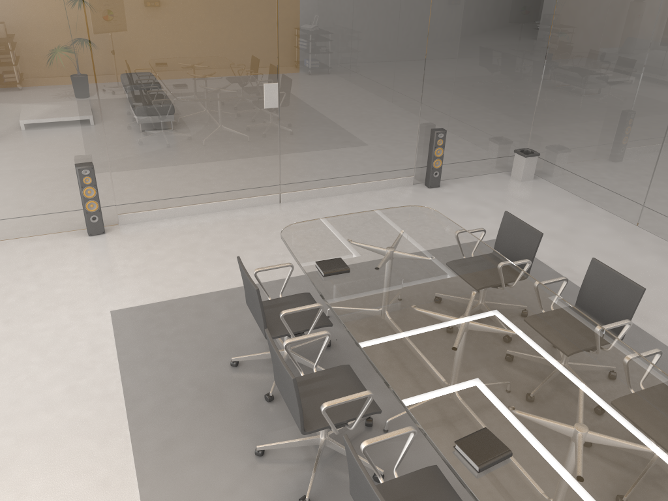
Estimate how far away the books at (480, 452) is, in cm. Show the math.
Opposite edges: (454, 441), (512, 455)
Actual span ≈ 24.8 cm
Span in pixels = √((512 − 454)² + (455 − 441)²) = 60 px
Focal length ≈ 580 px
Depth = focal length × actual span ÷ span in pixels = 580 × 24.8 ÷ 60 = 239.7 cm
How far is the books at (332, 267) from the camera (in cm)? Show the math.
Opposite edges: (317, 269), (347, 264)
Actual span ≈ 19.6 cm
Span in pixels = √((347 − 317)² + (269 − 264)²) = 30 px
Depth = focal length × actual span ÷ span in pixels = 580 × 19.6 ÷ 30 = 378.9 cm
